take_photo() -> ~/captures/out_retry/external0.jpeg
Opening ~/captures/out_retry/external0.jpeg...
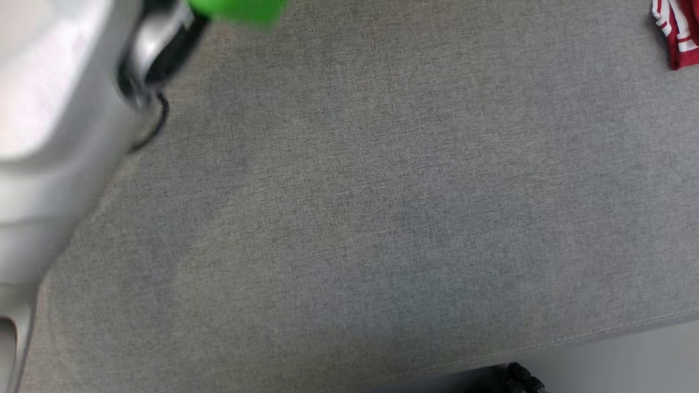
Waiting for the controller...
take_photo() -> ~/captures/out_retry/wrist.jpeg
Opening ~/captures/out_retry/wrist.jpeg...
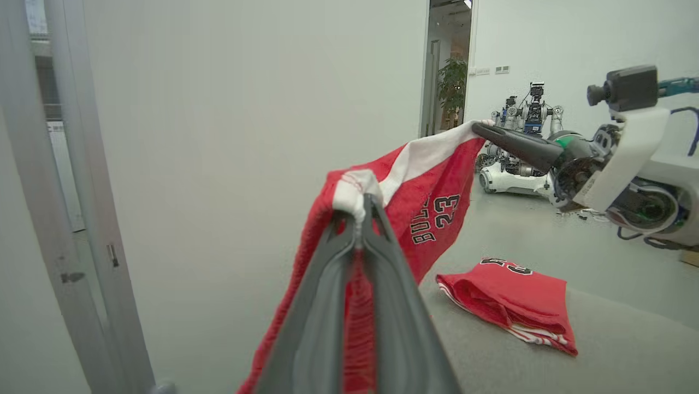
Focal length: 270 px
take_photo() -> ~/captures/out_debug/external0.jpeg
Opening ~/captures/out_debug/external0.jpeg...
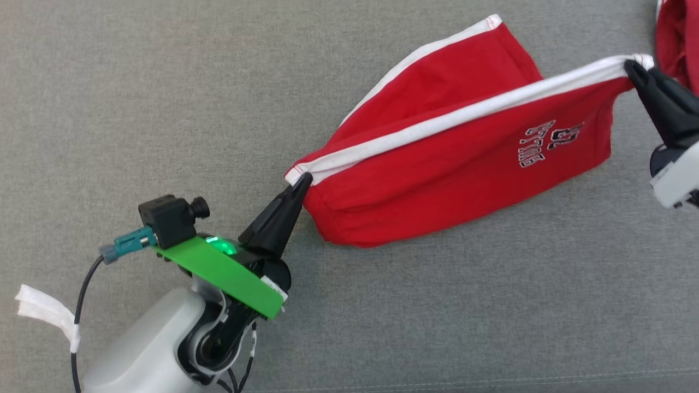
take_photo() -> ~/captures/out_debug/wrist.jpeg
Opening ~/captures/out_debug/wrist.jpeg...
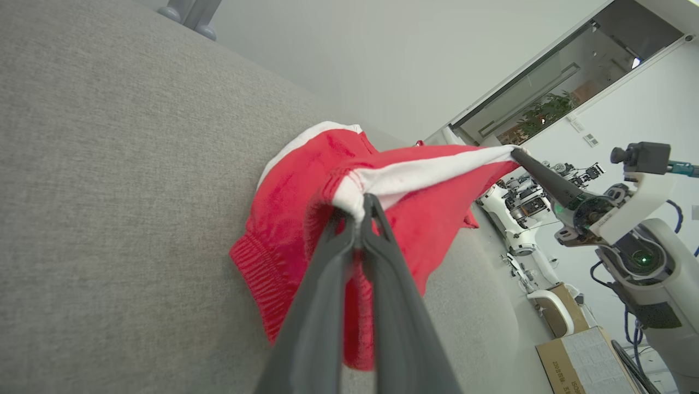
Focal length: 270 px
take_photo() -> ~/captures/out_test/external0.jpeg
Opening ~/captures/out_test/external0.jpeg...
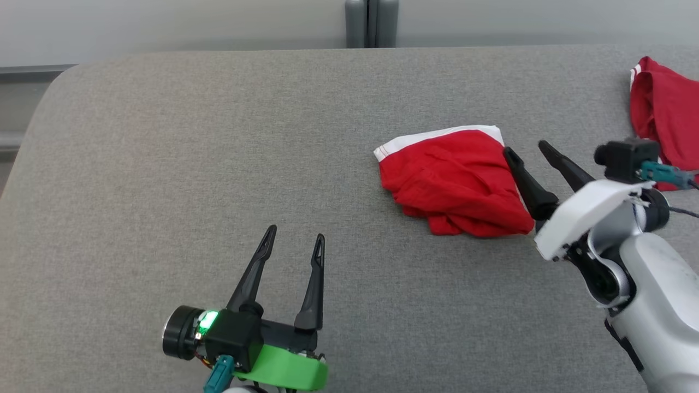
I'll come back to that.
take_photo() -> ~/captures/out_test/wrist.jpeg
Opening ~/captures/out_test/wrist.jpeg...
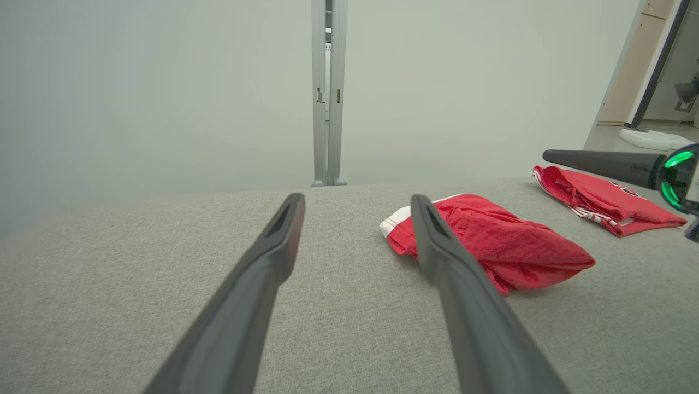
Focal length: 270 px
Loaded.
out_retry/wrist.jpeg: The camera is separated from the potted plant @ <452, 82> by 428 cm.
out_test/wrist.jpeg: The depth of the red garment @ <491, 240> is 25 cm.
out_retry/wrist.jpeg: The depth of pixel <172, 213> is 42 cm.
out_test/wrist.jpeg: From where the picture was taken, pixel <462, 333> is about 6 cm away.
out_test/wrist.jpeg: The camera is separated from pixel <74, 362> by 19 cm.
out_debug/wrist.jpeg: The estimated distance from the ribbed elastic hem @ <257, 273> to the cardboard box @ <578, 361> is 193 cm.
